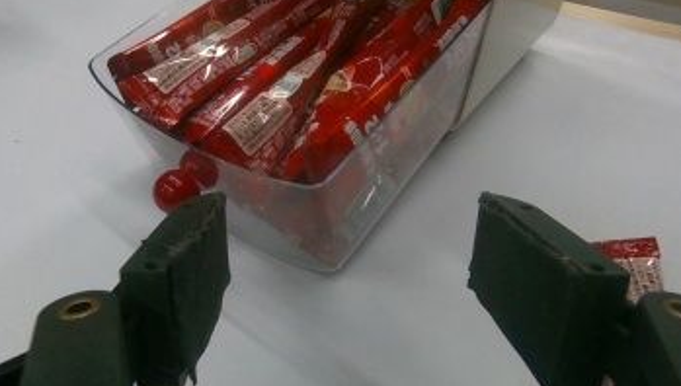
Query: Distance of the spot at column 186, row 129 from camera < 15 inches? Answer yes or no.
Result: yes
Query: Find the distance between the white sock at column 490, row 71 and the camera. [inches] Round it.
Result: not found
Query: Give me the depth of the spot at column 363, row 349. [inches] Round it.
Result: 6 inches
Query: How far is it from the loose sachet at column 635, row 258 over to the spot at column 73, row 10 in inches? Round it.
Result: 17 inches
